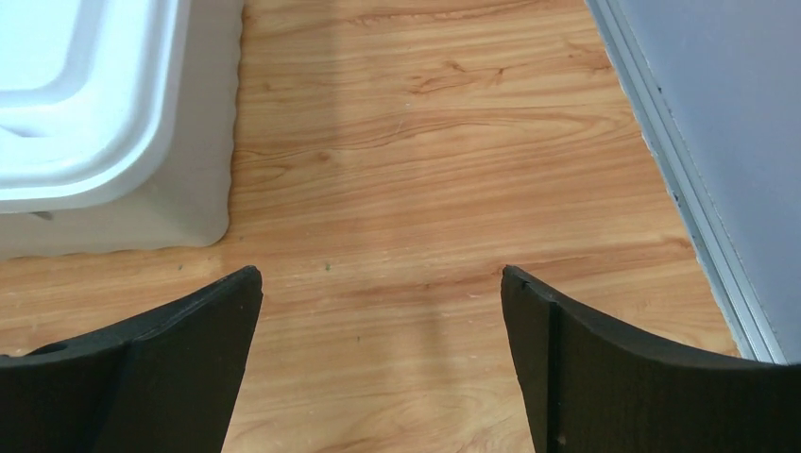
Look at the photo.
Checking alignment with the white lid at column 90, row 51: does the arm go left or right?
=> Left.
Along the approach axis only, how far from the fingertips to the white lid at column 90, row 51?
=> 70 millimeters.
